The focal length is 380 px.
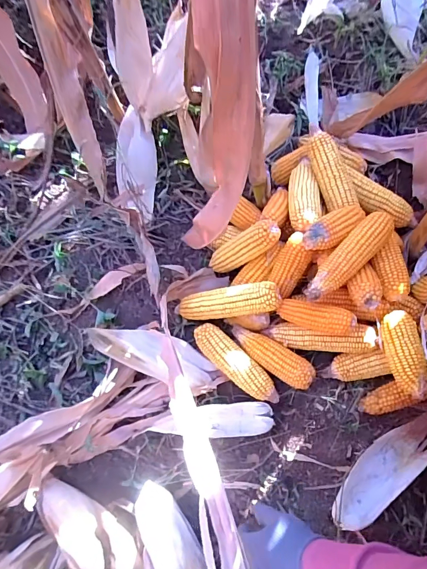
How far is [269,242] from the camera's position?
600 mm

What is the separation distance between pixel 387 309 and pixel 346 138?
1.141ft

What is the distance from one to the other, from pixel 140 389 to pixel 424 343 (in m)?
0.466

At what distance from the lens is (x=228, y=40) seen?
1.034 ft

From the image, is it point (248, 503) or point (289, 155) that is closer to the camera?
point (248, 503)

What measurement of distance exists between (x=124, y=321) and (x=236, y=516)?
1.286 ft

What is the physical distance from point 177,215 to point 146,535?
0.578 metres

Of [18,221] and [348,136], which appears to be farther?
[18,221]

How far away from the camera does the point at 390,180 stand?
0.717 meters

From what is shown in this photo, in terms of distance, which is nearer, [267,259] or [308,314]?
[308,314]

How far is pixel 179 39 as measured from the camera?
675mm

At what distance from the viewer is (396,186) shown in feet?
2.347

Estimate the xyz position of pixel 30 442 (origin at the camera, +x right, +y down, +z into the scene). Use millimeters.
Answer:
(-276, 249, 602)

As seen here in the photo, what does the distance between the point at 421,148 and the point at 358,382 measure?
1.477 ft

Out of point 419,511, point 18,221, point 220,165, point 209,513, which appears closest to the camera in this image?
point 209,513

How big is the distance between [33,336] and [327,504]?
621mm

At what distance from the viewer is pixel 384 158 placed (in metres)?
0.706

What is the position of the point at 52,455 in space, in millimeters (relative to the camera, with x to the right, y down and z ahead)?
(-259, 286, 637)

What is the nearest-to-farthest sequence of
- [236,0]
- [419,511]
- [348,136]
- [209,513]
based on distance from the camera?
1. [236,0]
2. [209,513]
3. [419,511]
4. [348,136]

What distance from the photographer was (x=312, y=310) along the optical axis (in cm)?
56.0

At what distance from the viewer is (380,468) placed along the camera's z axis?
0.550 metres

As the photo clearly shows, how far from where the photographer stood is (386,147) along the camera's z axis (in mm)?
703

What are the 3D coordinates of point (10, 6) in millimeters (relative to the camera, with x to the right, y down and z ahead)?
(-454, -633, 998)
